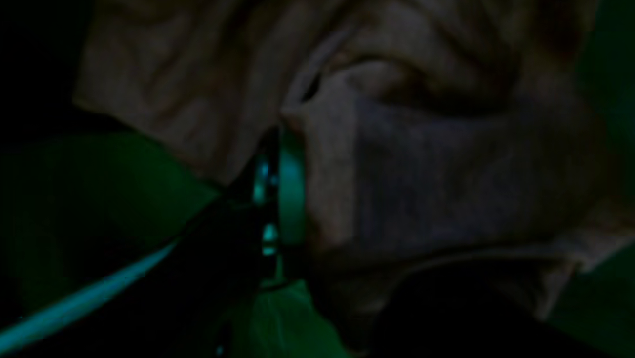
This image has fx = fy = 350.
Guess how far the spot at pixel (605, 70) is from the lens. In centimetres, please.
12.2 cm.
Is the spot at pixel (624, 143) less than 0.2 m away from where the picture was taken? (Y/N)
Y.
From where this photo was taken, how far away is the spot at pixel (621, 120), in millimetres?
124 mm.
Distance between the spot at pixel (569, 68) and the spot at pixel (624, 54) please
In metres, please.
0.018 m.
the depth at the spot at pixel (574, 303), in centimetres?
14.8 cm.
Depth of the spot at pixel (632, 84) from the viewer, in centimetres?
12.0 cm.
